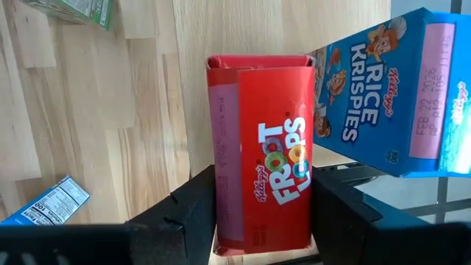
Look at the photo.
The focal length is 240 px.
If the gripper moves 0.83 inches in the direction it points, is it still short of the blue printed cardboard cereal box at <393, 117>, or not? Return a boolean. False
In the gripper's own coordinates, how far up or down is the blue printed cardboard cereal box at <393, 117> from its approach axis? Up: 1.0 inches
What would it take, sideways and vertically, for the arm to point at the red cereal box at <260, 91>? Left: 0.1 inches / up: 1.6 inches
